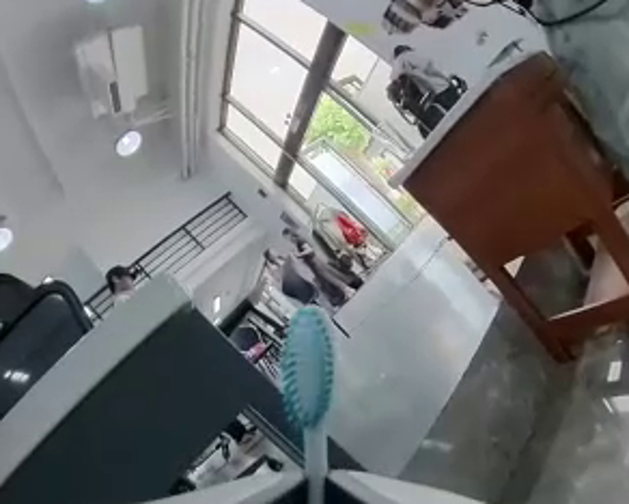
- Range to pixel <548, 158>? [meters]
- 0.60 m.
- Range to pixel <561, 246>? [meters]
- 1.11 m.
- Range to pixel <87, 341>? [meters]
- 0.18 m.
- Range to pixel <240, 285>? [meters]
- 6.97 m.
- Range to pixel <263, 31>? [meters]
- 4.53 m.
